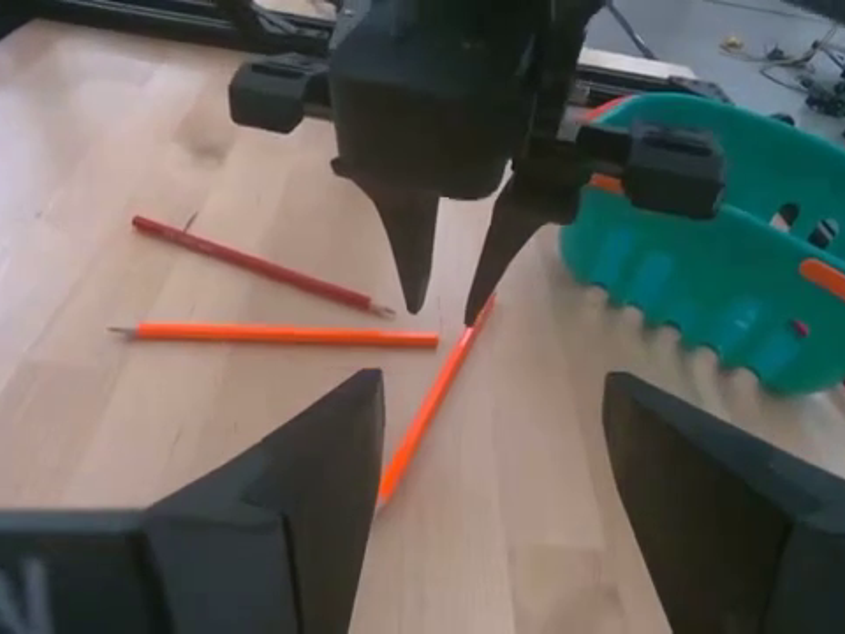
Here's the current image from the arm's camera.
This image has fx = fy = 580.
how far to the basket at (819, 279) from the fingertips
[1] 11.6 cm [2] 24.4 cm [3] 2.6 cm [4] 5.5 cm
[2] 24.4 cm
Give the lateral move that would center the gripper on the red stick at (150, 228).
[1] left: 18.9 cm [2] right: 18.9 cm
[1] left: 18.9 cm
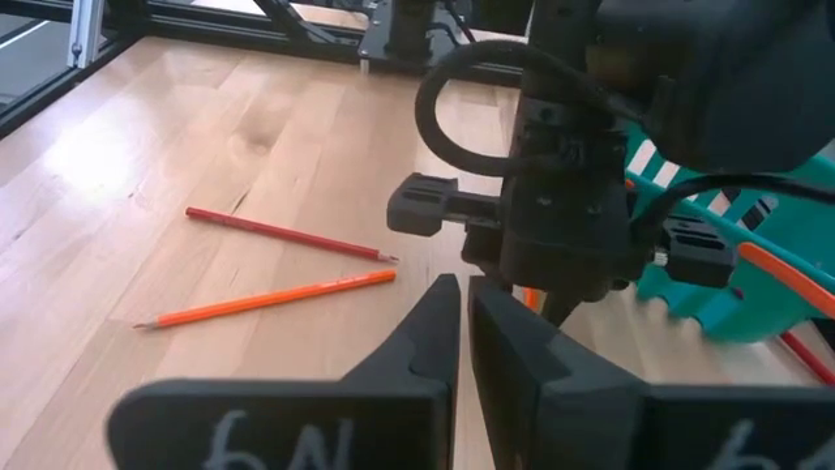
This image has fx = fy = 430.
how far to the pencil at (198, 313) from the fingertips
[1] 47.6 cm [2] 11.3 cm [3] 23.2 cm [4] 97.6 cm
[3] 23.2 cm
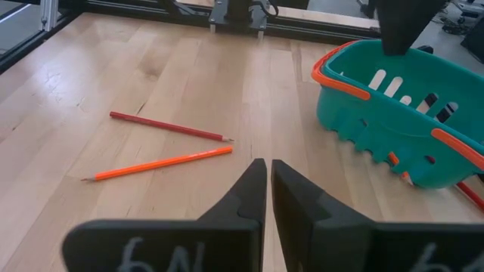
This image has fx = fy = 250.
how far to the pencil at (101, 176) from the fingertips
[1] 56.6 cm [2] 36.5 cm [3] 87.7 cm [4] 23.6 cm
[4] 23.6 cm
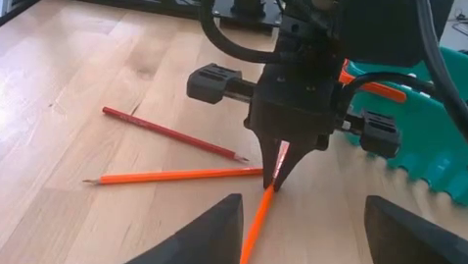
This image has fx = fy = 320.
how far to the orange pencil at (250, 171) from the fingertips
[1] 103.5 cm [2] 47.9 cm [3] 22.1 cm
[3] 22.1 cm
